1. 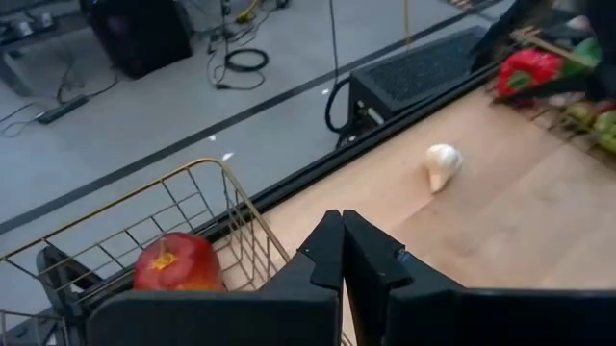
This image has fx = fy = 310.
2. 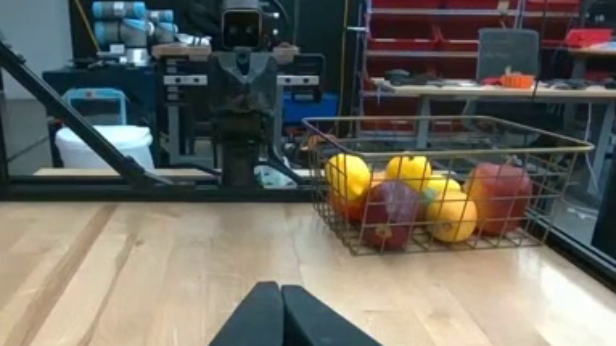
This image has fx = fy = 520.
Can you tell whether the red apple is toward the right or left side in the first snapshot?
left
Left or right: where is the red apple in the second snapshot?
right
